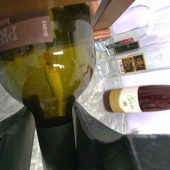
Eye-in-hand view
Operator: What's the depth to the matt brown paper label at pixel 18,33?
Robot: Roughly 3.4 in.
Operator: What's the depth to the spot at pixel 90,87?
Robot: Roughly 17.3 in.
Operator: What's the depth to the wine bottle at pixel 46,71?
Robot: Roughly 3.7 in.
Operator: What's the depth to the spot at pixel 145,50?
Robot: Roughly 16.2 in.
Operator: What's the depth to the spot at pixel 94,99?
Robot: Roughly 17.7 in.
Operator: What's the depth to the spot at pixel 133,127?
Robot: Roughly 26.7 in.
